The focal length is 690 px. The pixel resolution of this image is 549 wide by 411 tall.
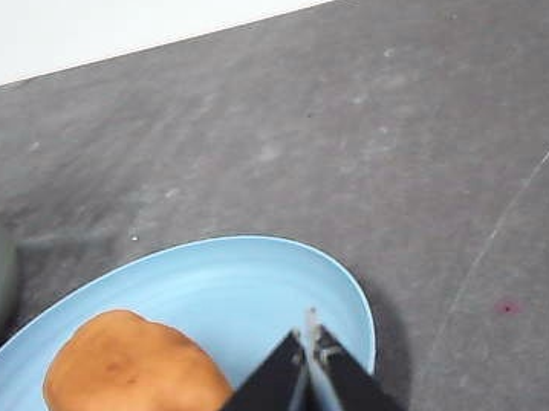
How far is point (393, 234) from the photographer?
0.366 meters

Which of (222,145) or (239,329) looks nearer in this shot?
(239,329)

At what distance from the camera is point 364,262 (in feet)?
1.163

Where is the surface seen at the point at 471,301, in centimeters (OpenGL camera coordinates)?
(8.8, -4.3, -30.5)

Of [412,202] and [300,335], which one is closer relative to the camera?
[300,335]

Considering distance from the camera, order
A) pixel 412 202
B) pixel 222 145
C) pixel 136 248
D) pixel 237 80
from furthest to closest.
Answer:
pixel 237 80 > pixel 222 145 > pixel 136 248 > pixel 412 202

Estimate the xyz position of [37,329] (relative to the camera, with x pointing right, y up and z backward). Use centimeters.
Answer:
(-12.0, -6.3, -35.9)

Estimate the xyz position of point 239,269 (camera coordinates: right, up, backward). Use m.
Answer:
(-0.018, -0.034, -0.361)

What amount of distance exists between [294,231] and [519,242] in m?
0.129

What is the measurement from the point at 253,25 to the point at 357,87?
0.275 meters

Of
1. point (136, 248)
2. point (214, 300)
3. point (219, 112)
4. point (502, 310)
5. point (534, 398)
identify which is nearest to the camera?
point (534, 398)

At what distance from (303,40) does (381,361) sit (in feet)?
1.467

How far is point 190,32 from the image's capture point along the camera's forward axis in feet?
2.692

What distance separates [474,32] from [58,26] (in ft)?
1.711

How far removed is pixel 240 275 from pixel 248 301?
1.8 cm

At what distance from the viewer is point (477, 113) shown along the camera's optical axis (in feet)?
1.451

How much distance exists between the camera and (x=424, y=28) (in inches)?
23.54

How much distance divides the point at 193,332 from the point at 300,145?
0.188 meters

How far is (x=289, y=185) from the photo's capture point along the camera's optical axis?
446 millimetres

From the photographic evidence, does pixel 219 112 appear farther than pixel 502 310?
Yes

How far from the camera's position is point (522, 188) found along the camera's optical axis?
36.0 centimetres

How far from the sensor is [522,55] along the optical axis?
0.492 meters

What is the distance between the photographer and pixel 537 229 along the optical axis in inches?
12.94
